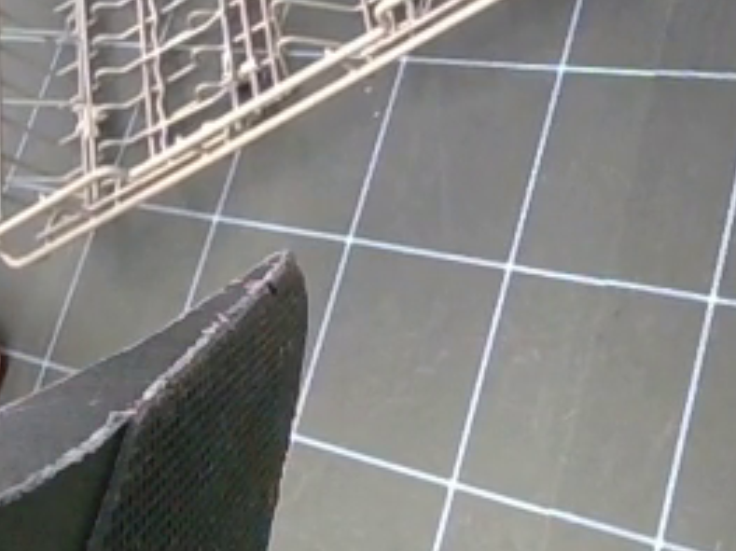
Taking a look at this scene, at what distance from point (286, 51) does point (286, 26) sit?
18 millimetres

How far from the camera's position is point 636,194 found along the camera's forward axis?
20.40 inches

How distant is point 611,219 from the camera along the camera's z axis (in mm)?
523

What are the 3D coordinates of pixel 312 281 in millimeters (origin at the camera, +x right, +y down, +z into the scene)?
(-29, 2, 625)

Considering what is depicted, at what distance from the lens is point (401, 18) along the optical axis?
0.635 meters

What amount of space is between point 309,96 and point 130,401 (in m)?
0.560

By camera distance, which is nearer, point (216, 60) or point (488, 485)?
point (488, 485)

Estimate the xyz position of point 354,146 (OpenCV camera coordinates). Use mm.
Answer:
(-7, -74, 632)

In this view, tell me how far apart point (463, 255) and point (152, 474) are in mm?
475

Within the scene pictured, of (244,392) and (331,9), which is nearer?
(244,392)

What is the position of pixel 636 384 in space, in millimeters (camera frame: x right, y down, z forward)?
(122, 50, 496)

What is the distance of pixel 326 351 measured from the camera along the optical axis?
23.87 inches

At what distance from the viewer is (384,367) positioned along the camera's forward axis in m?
0.581

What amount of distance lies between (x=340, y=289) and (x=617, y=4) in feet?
0.703

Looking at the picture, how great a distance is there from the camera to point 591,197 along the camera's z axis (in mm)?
532

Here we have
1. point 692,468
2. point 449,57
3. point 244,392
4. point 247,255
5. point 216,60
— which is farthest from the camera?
point 216,60

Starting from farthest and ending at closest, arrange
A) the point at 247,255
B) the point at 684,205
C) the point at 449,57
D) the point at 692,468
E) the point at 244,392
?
the point at 247,255, the point at 449,57, the point at 684,205, the point at 692,468, the point at 244,392

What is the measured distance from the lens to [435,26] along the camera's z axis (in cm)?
60.7

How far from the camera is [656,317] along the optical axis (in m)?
0.498

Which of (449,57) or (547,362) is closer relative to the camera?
(547,362)

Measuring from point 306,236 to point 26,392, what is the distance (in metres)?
0.226

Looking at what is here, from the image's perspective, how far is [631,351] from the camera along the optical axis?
50.1 centimetres

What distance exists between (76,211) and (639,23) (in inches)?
15.66
